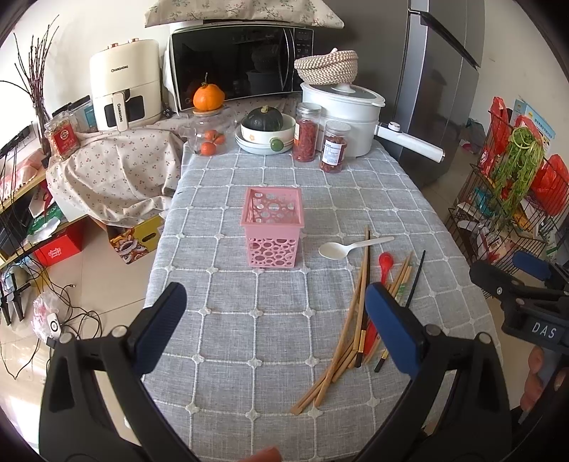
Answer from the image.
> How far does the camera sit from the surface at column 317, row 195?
Roughly 18 in
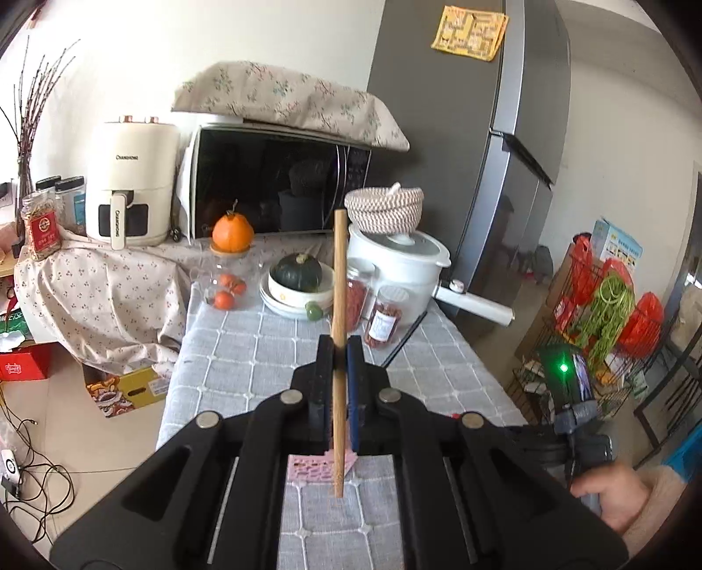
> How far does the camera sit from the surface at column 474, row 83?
Roughly 21 in
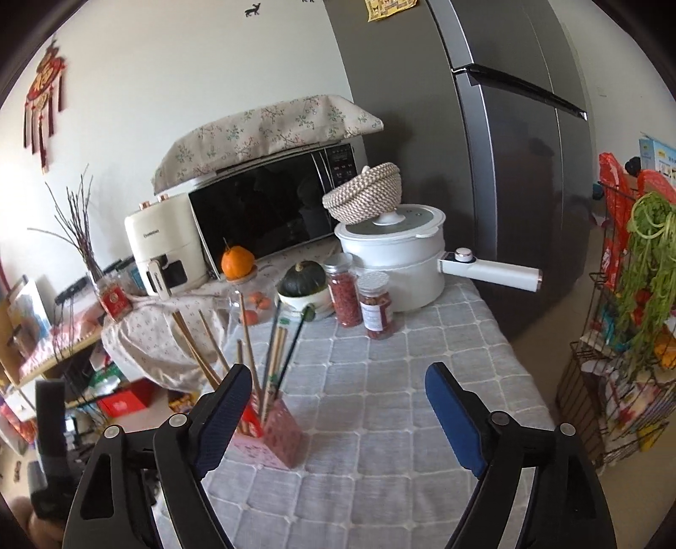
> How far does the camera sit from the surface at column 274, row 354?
Roughly 10 in
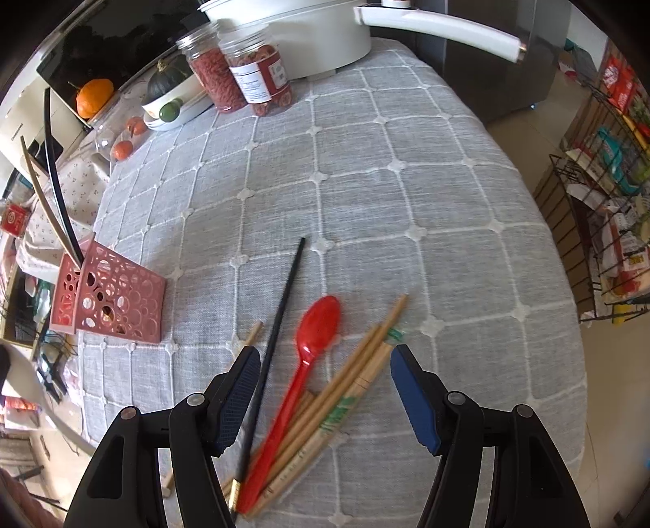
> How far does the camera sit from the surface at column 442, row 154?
Roughly 7 in
